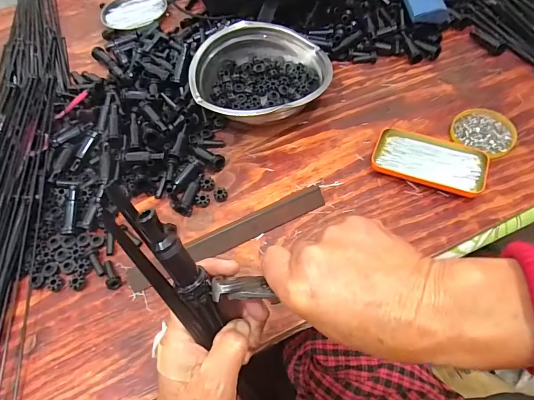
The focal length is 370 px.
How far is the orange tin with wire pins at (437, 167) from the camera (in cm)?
50.1
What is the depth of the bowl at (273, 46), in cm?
57.4
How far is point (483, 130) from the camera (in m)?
0.526
